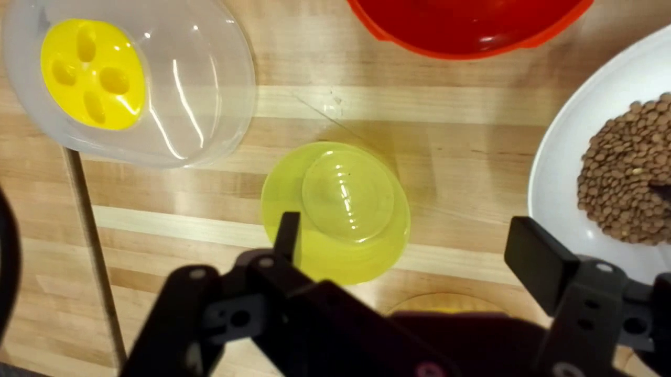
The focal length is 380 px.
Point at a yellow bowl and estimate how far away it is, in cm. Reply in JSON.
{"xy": [341, 209], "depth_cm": 34.0}
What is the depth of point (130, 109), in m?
0.312
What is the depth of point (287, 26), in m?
0.303
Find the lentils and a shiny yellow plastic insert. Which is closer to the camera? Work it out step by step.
Lentils: at (618, 178), depth: about 25.1 cm
Shiny yellow plastic insert: at (95, 74), depth: about 30.8 cm
Depths: 25.1 < 30.8
Closer: lentils
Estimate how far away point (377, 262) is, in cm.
32.1
